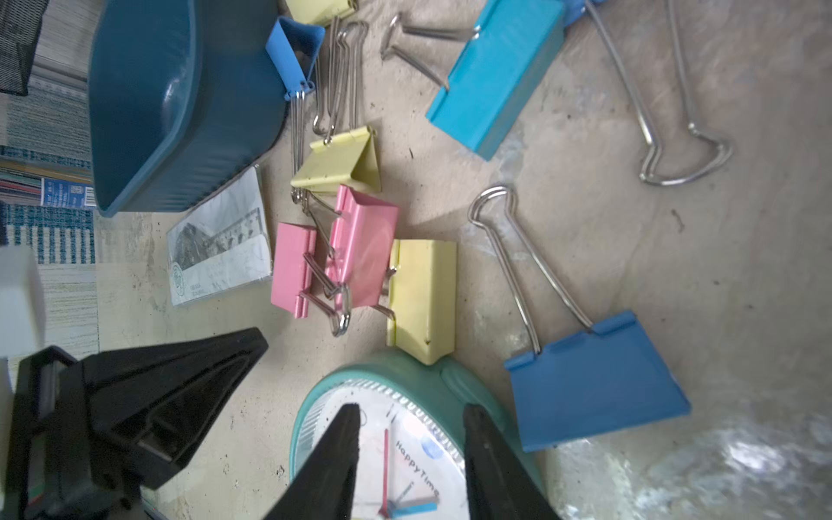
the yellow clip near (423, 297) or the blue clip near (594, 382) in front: the blue clip
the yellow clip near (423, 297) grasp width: 35 millimeters
